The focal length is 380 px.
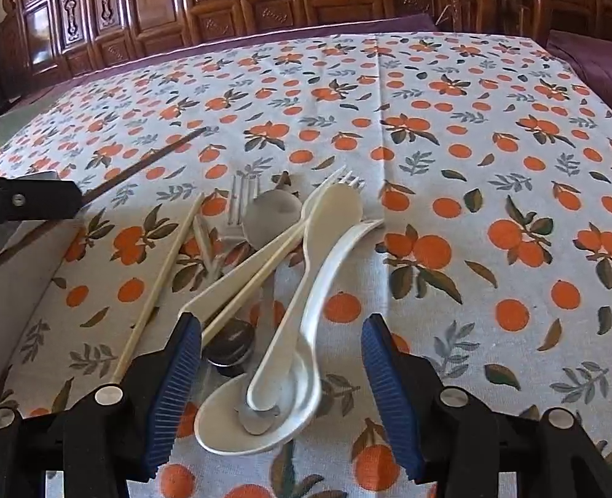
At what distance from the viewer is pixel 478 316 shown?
19.0cm

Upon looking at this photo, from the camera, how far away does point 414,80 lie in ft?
1.356

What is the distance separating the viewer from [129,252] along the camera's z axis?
0.878 feet

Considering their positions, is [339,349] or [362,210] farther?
[362,210]

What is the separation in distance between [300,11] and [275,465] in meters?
1.313

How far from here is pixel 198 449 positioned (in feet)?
0.522

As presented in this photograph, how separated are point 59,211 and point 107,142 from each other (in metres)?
0.330

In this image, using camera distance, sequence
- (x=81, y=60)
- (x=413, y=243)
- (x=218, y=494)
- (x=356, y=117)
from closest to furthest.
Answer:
(x=218, y=494), (x=413, y=243), (x=356, y=117), (x=81, y=60)

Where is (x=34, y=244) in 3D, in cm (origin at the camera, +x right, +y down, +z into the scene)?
(-21.0, -0.1, 23.9)

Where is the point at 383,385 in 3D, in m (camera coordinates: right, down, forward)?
(0.022, 0.038, 0.100)

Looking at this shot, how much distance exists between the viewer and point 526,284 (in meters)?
0.197

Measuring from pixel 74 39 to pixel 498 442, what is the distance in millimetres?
1885

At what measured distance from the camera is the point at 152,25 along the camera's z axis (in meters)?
1.203

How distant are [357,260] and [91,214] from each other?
250 mm

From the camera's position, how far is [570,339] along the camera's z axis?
6.55 inches

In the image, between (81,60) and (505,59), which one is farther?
(81,60)

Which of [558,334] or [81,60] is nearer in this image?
[558,334]

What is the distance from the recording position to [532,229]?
225mm

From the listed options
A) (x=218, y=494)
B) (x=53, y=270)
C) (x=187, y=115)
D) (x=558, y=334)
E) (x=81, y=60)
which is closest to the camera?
(x=218, y=494)

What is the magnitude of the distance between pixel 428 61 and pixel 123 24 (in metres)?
1.353

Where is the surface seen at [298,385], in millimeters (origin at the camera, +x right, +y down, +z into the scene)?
(-3, 62, 165)

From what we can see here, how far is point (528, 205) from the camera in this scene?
0.241 meters

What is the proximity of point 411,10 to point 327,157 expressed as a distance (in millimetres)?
1060
